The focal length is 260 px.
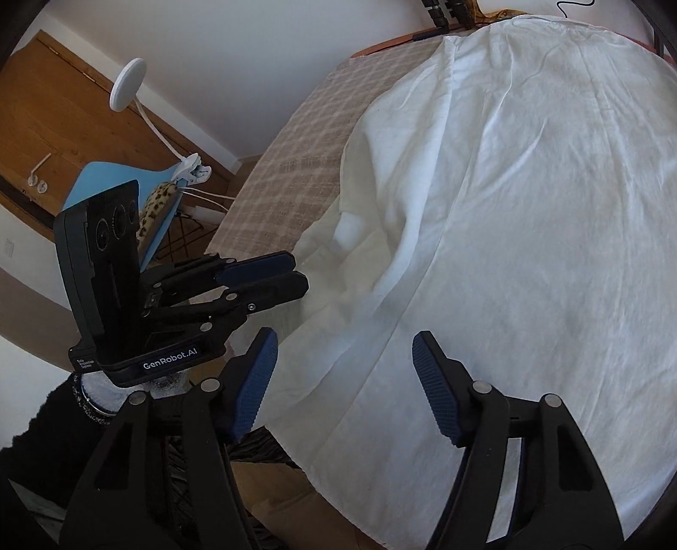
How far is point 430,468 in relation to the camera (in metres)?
0.098

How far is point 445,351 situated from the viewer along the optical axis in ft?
0.393

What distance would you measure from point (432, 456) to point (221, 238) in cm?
37.4

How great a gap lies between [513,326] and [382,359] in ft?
0.235

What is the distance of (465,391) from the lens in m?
0.071

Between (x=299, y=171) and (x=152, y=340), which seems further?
(x=299, y=171)

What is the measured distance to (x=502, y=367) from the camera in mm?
99

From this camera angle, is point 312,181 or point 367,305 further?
point 312,181

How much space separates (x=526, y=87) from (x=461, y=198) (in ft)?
0.461

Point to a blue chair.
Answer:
[106,178]

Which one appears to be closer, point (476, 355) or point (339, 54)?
point (476, 355)

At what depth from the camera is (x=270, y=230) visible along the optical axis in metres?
0.275

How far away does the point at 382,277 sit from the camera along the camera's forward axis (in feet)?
0.477

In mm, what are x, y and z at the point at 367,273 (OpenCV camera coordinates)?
(17, -1, 155)

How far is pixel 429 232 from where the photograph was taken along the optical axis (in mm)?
151

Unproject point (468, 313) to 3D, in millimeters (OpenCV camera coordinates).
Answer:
(65, 20, 120)

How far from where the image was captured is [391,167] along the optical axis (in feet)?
0.532

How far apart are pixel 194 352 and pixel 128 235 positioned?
102mm
